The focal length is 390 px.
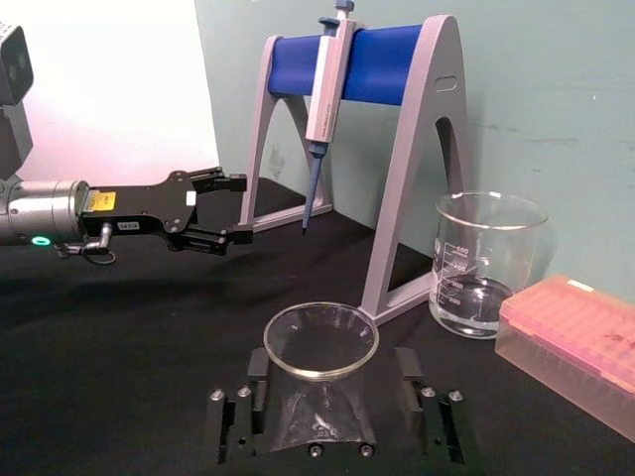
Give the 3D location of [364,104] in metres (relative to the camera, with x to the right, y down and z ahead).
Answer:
(0.069, -0.187, 0.546)

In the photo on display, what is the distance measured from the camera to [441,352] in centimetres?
35.1

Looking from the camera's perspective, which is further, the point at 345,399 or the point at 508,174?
the point at 508,174

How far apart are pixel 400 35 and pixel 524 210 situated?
193mm

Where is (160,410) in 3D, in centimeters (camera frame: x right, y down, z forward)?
(-12.0, 13.4, 30.1)

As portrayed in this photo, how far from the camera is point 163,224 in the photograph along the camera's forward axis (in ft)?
1.116

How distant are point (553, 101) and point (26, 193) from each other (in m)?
0.459

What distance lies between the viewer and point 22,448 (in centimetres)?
27.5

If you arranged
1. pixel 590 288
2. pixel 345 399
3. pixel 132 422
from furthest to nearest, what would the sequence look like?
pixel 590 288 → pixel 132 422 → pixel 345 399

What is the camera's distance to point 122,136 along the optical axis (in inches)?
37.38

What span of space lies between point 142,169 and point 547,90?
92.6cm

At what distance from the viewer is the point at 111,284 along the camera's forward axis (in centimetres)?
47.5

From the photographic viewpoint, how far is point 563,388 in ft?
0.979

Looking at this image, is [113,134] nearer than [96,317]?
No

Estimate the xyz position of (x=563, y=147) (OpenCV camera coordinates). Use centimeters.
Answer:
(22.0, -8.1, 34.3)

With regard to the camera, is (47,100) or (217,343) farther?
(47,100)

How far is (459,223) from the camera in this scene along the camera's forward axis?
12.82 inches

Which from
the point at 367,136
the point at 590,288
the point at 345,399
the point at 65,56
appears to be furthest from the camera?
the point at 65,56

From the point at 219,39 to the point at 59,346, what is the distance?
74.6 centimetres

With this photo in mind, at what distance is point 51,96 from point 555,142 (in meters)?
0.972

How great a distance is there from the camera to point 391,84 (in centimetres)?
35.5

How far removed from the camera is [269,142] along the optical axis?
811mm

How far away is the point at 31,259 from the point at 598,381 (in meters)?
0.666
